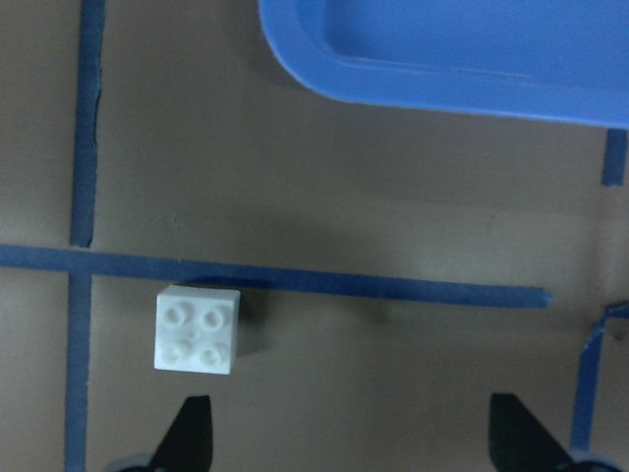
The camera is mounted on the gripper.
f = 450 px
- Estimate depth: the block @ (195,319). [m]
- Around 0.179 m.
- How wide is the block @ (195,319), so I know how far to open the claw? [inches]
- The block @ (195,319): about 1.2 in.
